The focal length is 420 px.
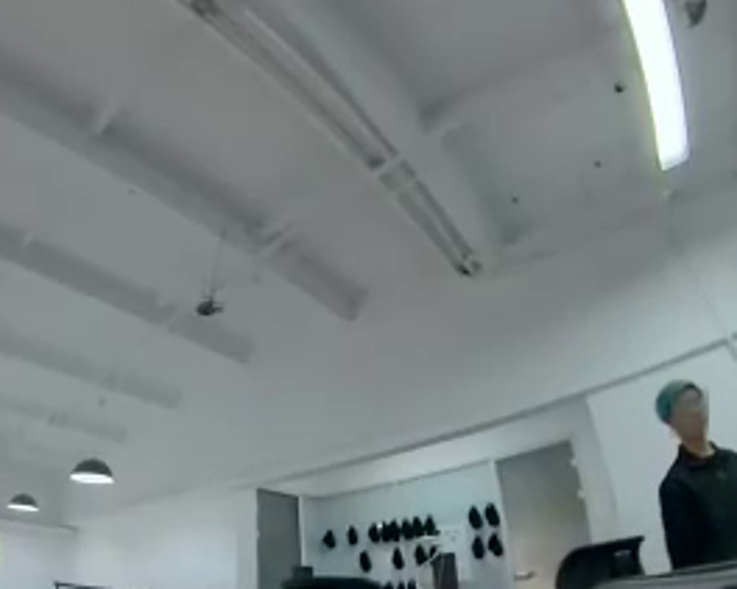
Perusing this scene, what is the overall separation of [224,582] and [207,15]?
5519 millimetres

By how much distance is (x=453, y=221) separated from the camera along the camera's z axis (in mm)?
3345

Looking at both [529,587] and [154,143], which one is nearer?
[154,143]

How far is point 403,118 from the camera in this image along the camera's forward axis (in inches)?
100.59

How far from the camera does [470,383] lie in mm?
3694

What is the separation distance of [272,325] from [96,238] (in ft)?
6.558

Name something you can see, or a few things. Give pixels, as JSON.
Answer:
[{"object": "person", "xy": [710, 487]}]

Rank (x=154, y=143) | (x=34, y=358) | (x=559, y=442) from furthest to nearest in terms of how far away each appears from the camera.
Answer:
(x=559, y=442)
(x=34, y=358)
(x=154, y=143)

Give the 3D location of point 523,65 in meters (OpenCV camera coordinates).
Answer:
(0.986, -1.363, 2.602)

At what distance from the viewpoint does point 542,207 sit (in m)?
3.650

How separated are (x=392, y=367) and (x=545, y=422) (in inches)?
77.30

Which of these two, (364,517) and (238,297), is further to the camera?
(364,517)

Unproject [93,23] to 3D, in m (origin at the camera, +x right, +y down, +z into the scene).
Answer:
(-1.297, -1.557, 1.822)

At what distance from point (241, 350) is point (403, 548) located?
336.0cm

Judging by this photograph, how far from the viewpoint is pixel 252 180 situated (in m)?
2.937

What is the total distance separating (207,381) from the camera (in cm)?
498.5

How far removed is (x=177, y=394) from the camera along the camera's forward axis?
513.7cm

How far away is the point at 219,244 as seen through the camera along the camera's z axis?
10.899 ft
